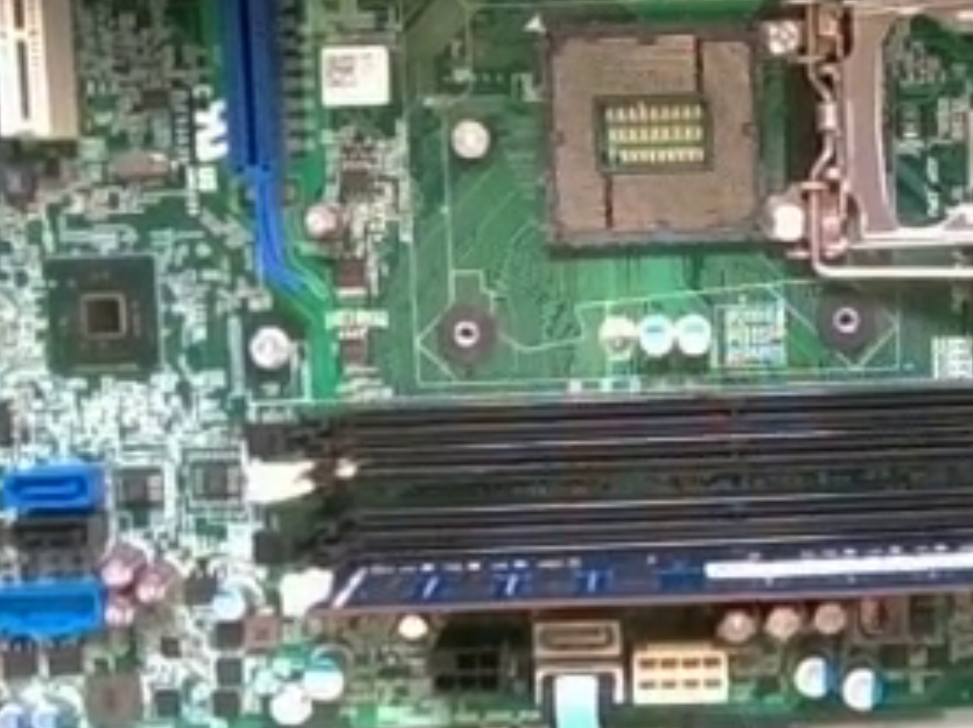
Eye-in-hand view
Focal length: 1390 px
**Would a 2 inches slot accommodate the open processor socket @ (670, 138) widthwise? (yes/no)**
Yes.

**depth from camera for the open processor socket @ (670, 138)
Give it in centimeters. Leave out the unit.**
27.1

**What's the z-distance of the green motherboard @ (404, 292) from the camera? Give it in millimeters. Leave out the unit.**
274

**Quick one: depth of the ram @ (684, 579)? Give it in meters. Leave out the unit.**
0.257

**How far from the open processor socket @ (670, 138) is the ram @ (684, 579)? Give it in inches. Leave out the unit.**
3.3

